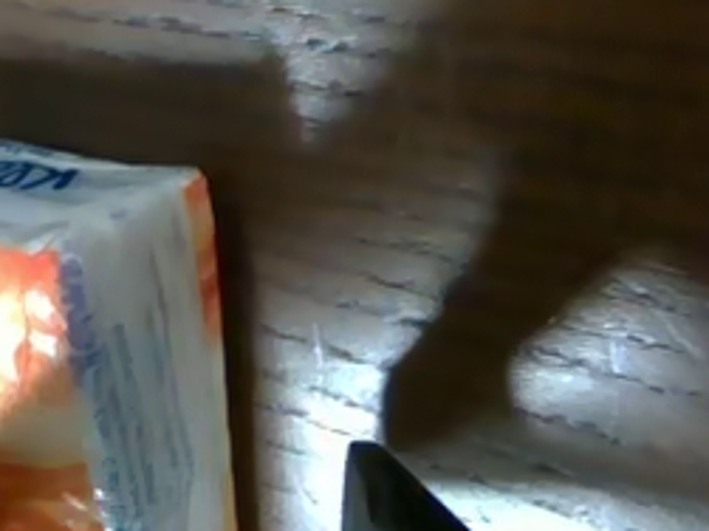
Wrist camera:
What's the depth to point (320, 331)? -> 4.0 in
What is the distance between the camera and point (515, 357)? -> 3.7 in
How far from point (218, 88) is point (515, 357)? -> 1.5 in
